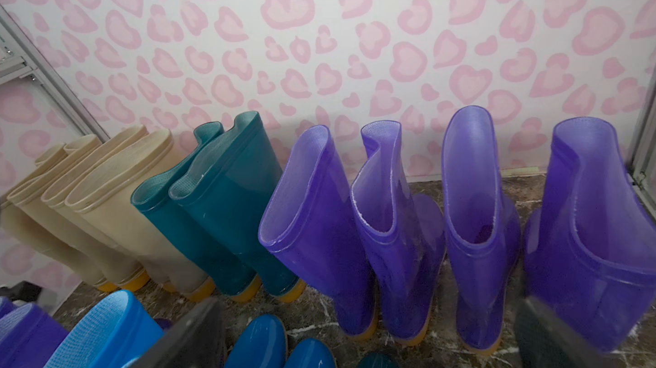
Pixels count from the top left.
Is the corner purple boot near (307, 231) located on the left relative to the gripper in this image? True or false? True
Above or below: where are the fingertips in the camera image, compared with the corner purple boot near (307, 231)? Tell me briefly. In the camera image, the fingertips are below the corner purple boot near (307, 231).
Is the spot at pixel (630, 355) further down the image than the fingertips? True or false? True.
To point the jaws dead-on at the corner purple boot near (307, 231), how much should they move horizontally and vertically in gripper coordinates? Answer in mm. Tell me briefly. You'd move 58mm left and 117mm down.
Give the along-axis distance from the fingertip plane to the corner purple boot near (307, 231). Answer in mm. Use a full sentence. Along the gripper's pointing direction, the corner purple boot near (307, 231) lies ahead of the fingertips by 164mm.
